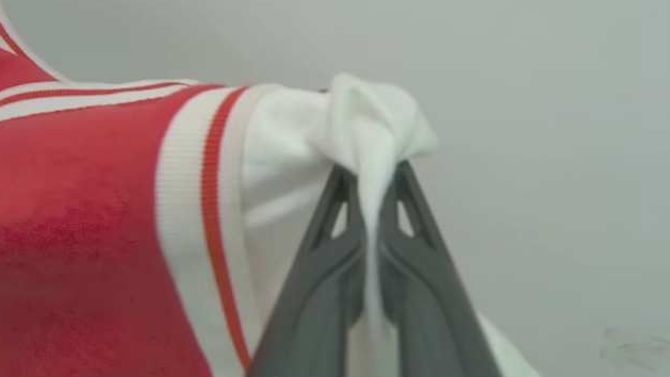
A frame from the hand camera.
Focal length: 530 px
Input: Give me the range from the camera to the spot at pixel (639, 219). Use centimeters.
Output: 45.5 centimeters
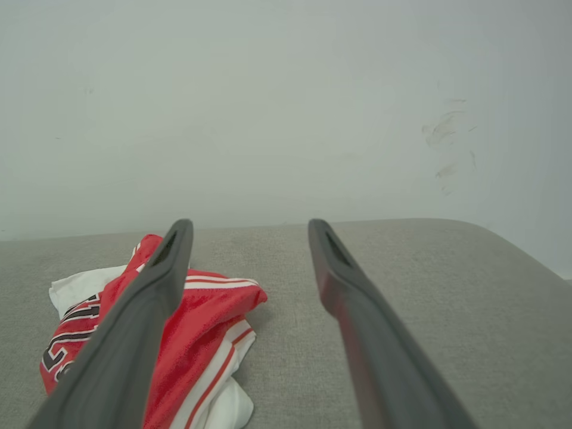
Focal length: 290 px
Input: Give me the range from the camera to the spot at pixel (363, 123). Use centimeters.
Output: 62.2 centimeters
